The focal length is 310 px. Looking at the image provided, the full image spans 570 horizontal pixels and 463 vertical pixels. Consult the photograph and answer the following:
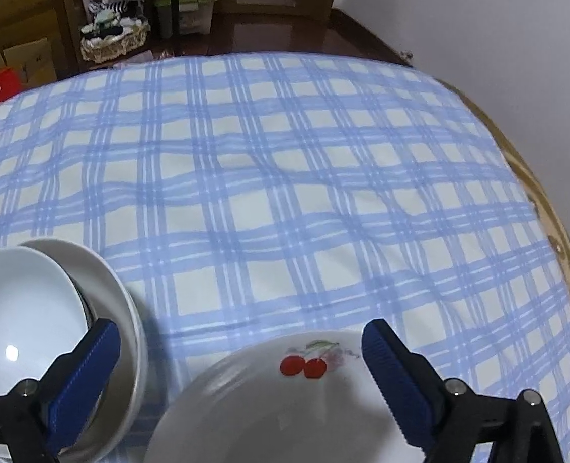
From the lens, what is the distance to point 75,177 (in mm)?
223

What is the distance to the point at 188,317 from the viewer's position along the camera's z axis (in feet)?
0.611

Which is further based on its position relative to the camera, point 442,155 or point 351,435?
point 442,155

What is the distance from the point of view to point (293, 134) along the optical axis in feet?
0.970

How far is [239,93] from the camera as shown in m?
0.322

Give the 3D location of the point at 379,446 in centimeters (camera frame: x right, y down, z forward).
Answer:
(6.4, 13.2, 15.3)

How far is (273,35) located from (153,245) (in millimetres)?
1674

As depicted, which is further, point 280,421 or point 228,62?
point 228,62

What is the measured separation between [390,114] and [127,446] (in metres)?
0.401

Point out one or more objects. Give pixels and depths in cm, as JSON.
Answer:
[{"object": "blue-checked cloth", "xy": [268, 182], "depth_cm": 24.0}, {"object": "larger bowl", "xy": [122, 303], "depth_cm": 13.8}]

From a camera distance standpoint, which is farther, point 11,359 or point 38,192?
point 38,192

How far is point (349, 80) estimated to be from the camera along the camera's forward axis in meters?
0.363

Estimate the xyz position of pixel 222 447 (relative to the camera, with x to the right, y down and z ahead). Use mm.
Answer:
(-31, 121, 141)

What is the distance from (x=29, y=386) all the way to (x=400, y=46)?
182.2cm

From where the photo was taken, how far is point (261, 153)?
0.278 metres

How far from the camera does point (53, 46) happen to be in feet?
2.725

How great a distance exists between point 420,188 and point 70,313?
0.303 m

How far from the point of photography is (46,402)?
0.050 meters
